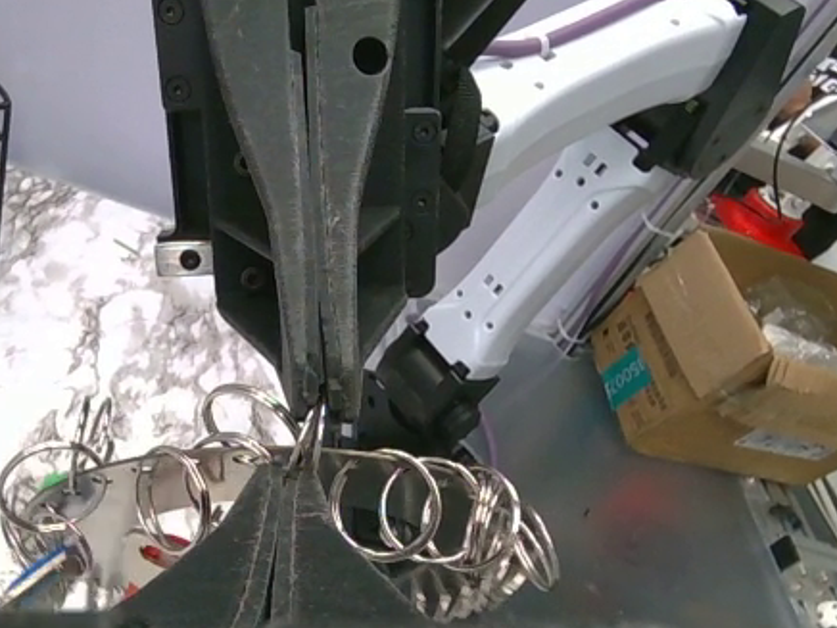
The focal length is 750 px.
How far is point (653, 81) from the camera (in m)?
0.399
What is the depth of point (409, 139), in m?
0.195
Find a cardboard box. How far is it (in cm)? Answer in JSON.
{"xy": [703, 392], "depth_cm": 74.7}
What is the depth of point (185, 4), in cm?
17.9
